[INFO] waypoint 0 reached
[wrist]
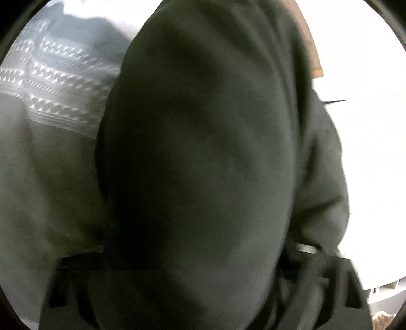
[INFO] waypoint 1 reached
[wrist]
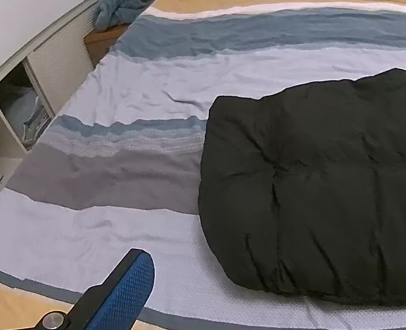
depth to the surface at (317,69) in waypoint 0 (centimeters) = 93
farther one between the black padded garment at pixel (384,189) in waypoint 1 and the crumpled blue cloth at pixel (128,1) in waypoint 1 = crumpled blue cloth
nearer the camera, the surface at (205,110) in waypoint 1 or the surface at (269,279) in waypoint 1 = surface at (269,279) in waypoint 1
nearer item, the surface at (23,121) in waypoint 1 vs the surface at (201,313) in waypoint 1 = surface at (201,313) in waypoint 1
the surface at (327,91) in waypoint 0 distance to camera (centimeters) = 115
